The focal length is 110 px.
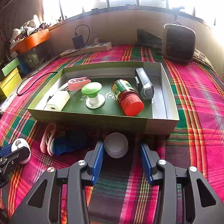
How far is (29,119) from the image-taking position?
0.187 meters

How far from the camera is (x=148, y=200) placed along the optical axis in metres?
0.078

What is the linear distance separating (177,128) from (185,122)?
0.062ft

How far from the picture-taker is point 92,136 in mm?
142

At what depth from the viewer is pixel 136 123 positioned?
115 millimetres

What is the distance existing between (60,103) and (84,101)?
0.145 feet

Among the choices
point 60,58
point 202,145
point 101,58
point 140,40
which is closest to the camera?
point 202,145

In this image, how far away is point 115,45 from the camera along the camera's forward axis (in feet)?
1.459

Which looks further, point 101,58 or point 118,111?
point 101,58

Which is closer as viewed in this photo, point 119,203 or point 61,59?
point 119,203

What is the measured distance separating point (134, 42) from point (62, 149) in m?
0.530

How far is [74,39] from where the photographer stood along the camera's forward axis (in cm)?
39.4

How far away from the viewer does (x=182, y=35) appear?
205mm

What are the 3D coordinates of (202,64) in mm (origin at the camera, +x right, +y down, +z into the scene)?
(352, -194, 273)

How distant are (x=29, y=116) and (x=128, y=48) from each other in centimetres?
42.9

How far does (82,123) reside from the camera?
137 millimetres

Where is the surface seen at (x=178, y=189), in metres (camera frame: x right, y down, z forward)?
(0.073, 0.088, 0.078)

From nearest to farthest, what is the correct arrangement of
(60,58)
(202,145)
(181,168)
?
1. (181,168)
2. (202,145)
3. (60,58)

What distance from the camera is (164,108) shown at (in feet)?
0.506

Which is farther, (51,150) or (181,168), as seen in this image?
(51,150)

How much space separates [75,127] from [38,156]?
0.267 ft

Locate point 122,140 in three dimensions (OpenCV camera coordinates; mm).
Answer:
(12, 32, 118)

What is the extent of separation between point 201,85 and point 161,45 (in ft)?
0.625
